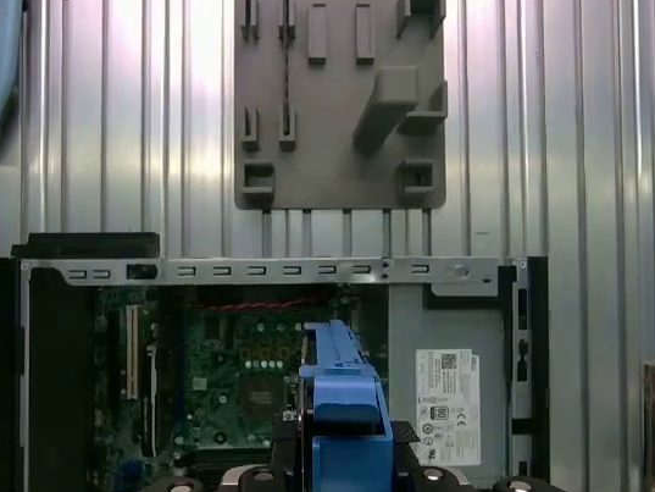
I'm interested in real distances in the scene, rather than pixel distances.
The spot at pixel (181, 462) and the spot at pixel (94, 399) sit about 10.1 centimetres from each other.
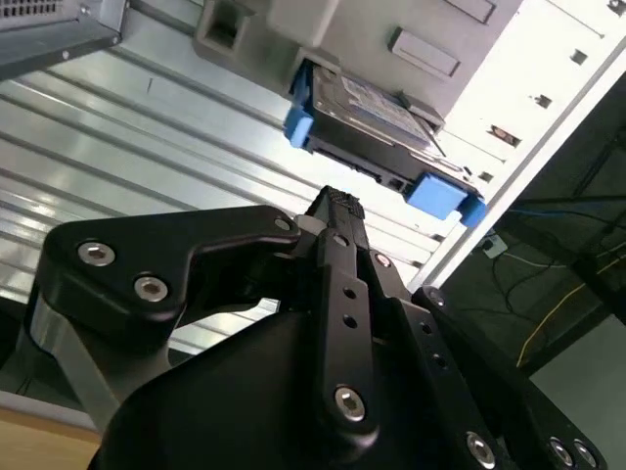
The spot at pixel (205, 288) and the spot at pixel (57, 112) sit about 33.4 centimetres from each other.
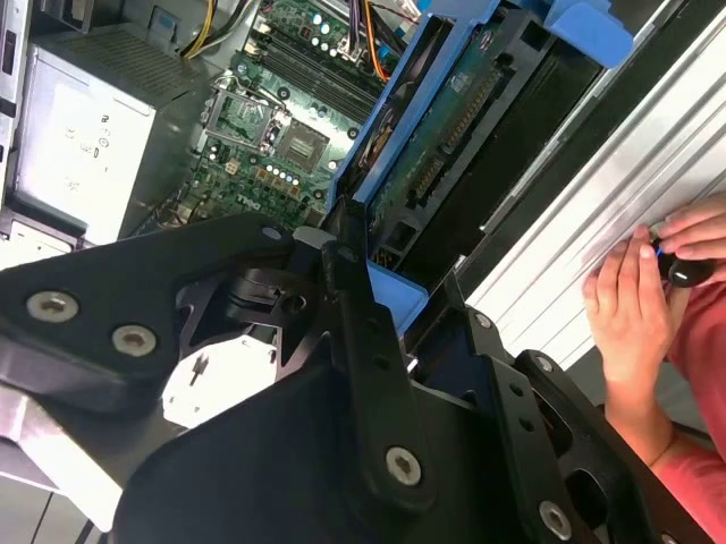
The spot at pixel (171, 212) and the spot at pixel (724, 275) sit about 58.0 centimetres from each other.
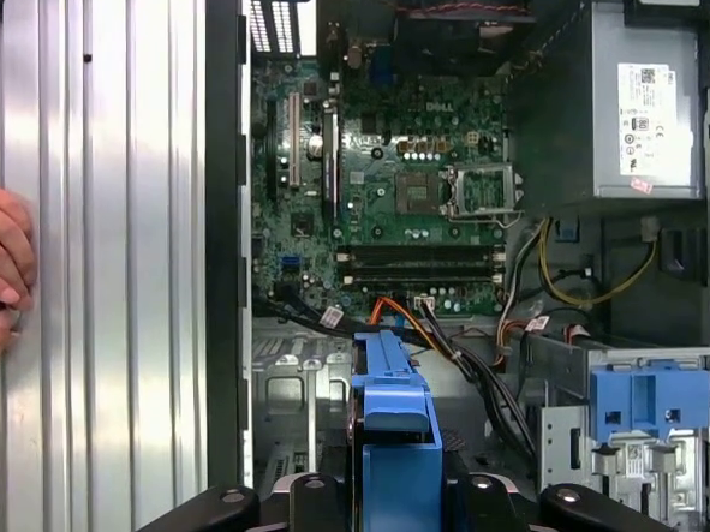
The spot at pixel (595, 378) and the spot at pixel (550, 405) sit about 6.8 centimetres from each other.
